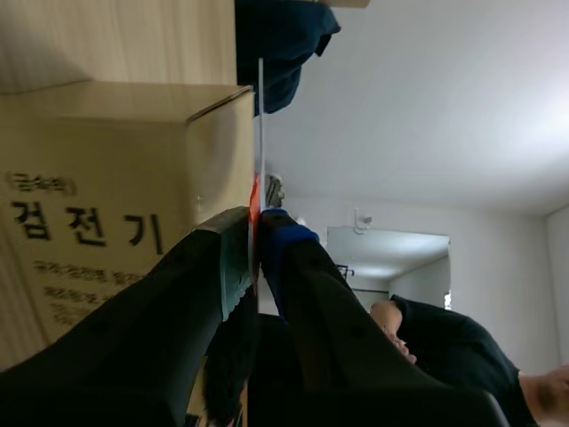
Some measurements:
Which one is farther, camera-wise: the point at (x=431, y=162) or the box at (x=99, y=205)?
The farther one is the point at (x=431, y=162).
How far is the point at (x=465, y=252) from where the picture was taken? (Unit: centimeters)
The camera is 240 cm from the point at (x=465, y=252).
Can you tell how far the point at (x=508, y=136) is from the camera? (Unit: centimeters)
Around 158 cm.
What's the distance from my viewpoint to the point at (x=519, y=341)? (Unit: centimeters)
It's roughly 221 cm from the lens.
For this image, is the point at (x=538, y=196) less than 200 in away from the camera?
yes
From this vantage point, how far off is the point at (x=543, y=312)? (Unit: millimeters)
2237 mm, roughly.
